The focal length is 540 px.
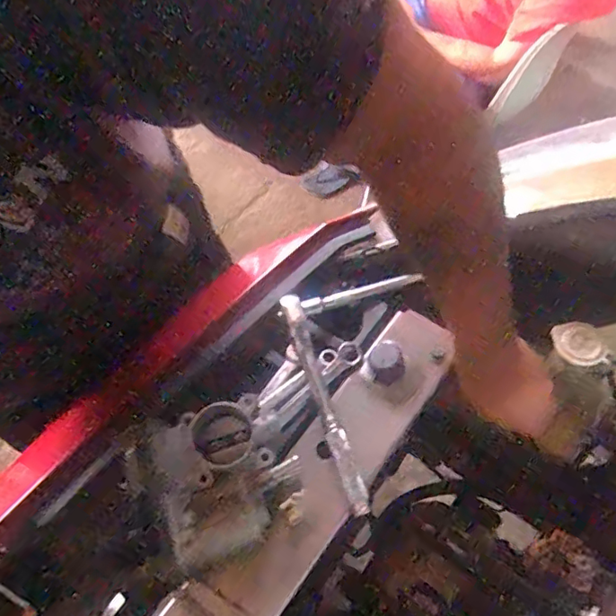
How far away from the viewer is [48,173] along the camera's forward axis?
50.2 centimetres

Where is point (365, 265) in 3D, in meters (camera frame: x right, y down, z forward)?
(0.058, -0.043, 0.539)

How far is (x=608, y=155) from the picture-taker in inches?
19.59

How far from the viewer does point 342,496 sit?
427 millimetres

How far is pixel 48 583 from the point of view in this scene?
1.355ft

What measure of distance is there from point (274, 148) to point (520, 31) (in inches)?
41.48

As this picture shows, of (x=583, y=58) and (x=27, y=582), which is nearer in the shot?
(x=27, y=582)

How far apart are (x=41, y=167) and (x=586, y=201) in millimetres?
498

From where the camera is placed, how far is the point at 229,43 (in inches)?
19.36

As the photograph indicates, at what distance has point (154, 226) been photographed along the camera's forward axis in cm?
53.4

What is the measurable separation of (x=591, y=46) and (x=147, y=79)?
2.237 meters

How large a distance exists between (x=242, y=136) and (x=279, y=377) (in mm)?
258

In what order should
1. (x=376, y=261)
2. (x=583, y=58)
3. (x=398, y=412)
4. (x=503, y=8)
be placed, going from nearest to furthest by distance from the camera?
1. (x=398, y=412)
2. (x=376, y=261)
3. (x=503, y=8)
4. (x=583, y=58)

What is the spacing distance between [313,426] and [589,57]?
232.5 centimetres

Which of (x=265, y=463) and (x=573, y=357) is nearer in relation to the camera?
(x=265, y=463)

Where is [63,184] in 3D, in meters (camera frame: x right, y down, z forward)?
(-0.231, -0.117, 0.507)

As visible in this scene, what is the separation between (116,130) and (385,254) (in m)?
0.283

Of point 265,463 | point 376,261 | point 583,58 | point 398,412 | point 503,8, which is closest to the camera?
point 265,463

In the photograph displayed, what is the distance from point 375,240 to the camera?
540 millimetres

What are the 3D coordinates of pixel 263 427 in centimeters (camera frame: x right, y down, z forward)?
(-3.5, 9.4, 42.1)

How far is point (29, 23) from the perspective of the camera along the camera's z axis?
1.525 feet

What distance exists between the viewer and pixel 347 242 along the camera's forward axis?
1.787ft
